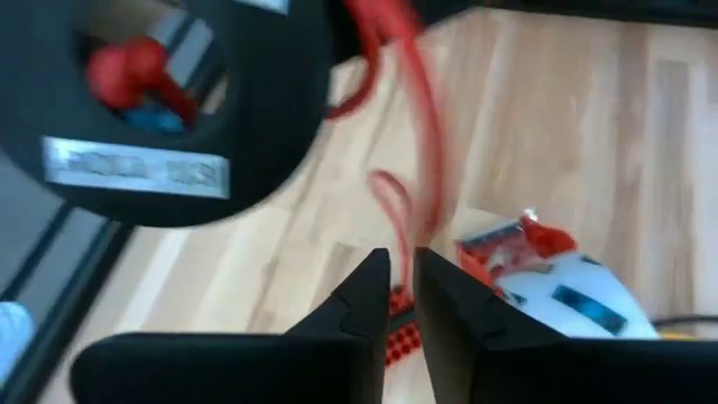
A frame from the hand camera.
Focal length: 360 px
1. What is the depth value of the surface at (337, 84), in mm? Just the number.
362
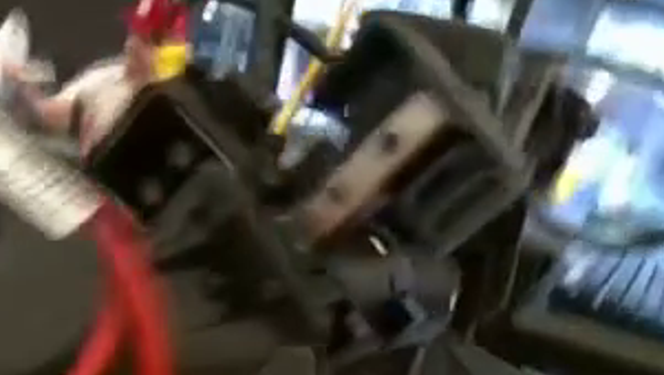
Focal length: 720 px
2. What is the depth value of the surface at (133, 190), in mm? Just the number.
239
